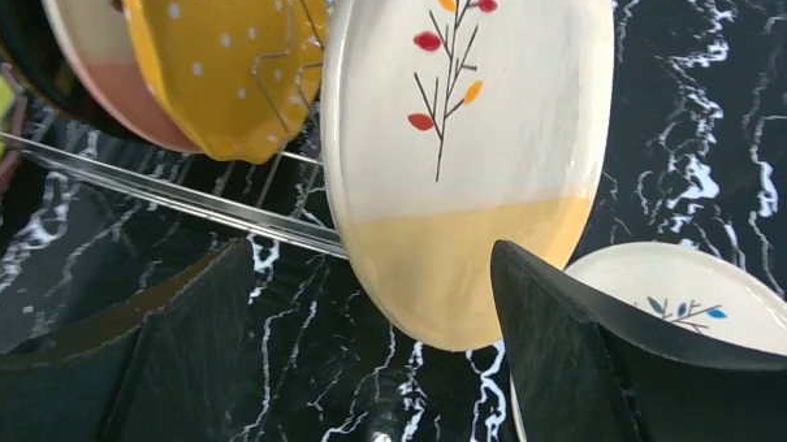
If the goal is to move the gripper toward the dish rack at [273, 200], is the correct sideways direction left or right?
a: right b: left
b

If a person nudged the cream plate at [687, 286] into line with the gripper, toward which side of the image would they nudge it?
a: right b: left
b

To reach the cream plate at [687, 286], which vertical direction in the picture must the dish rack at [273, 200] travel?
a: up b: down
b

